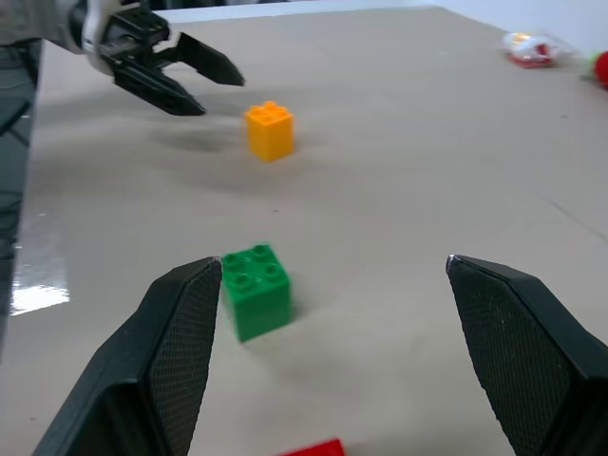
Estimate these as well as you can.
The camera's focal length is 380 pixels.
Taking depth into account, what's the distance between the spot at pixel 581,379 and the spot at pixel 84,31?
37.4 centimetres.
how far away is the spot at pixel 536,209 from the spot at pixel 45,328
34.4 centimetres.
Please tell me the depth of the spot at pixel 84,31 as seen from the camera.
30.1 centimetres.
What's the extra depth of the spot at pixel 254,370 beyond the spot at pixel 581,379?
12.9 centimetres.
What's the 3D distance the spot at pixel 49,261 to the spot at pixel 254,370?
15.4 centimetres.
